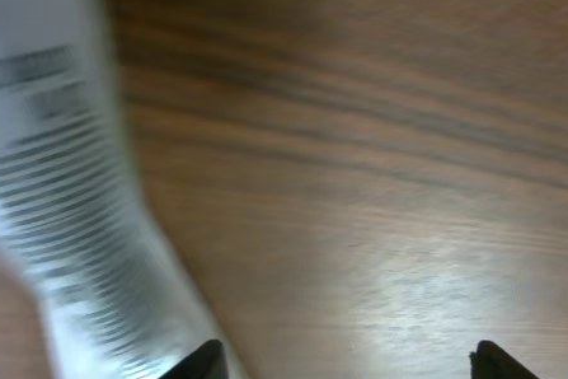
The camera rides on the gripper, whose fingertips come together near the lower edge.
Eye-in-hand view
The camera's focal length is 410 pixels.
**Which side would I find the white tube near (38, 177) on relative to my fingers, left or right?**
Looks like left.

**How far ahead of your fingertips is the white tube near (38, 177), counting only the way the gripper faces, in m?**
0.028 meters more.

